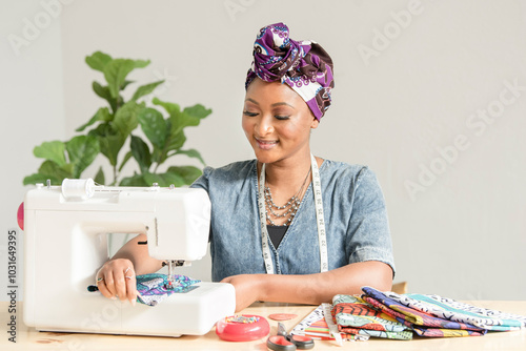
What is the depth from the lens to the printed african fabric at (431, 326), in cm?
145.9
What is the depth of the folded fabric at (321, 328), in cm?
150.3
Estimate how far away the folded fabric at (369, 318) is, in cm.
145.8
